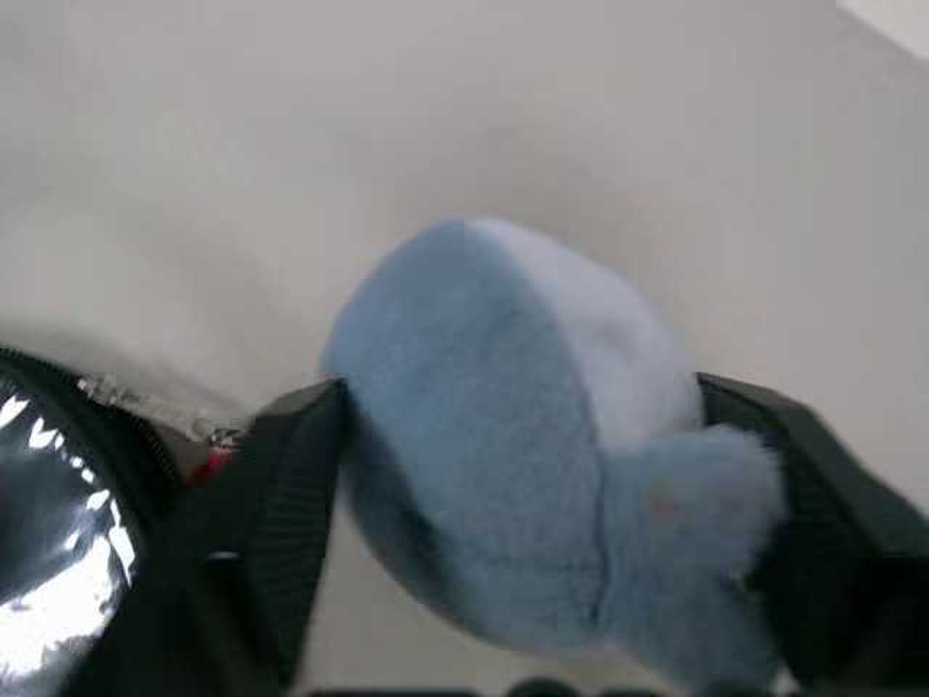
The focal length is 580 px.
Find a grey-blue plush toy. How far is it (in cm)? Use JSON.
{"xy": [543, 485], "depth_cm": 7.5}
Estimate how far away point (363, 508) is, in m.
0.095
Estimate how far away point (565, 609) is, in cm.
7.5
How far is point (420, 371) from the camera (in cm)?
8.8
